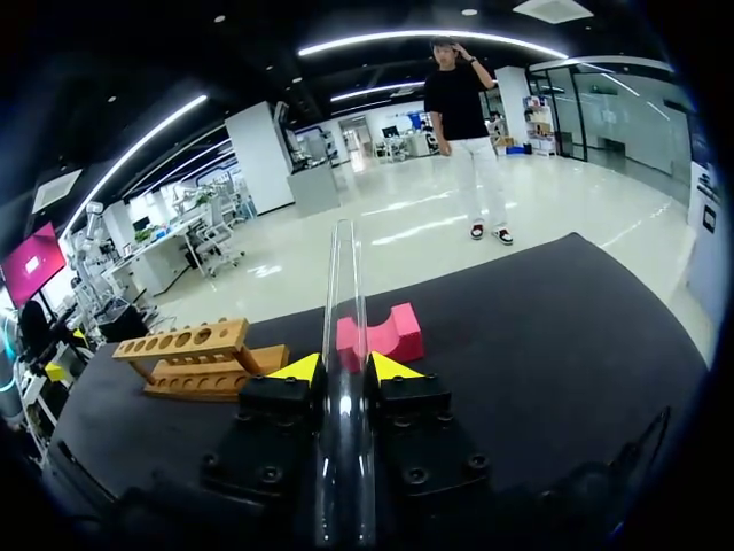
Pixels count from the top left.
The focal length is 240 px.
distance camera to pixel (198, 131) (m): 3.86
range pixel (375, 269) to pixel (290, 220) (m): 2.43
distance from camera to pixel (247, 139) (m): 4.07
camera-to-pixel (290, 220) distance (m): 3.91
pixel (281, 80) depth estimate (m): 3.04
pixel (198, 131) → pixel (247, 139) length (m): 1.27
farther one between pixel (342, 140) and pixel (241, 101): pixel (342, 140)
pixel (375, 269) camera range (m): 1.96
